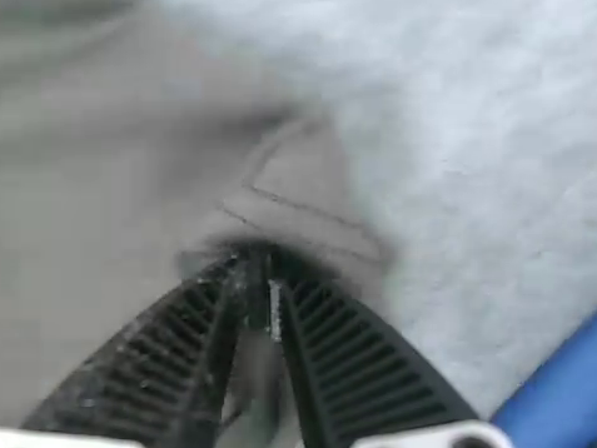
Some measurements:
Taking depth into account, what's the distance between the spot at (351, 105) and the spot at (596, 220)? Use a full sentence.

A straight line from the spot at (351, 105) to the spot at (596, 220) would be 3.1 in long.

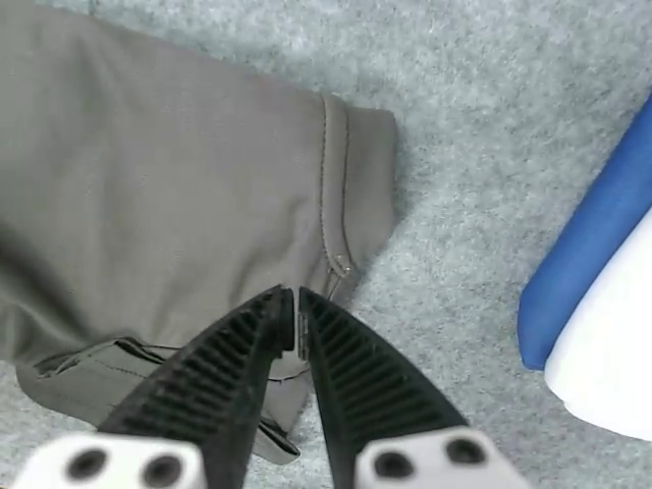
Taking depth into account, what's the distance between the spot at (480, 250) and the spot at (94, 376)? Use a full sentence.

A straight line from the spot at (480, 250) to the spot at (94, 376) would be 7.3 in long.

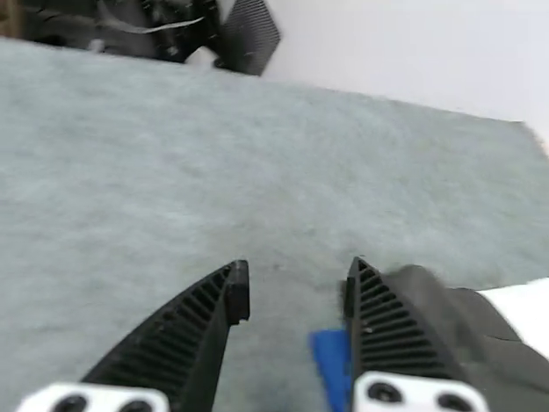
Taking depth into account, what's the distance between the spot at (285, 382) and the spot at (119, 214)? Use a full sentence.

A straight line from the spot at (285, 382) to the spot at (119, 214) would be 4.9 in long.

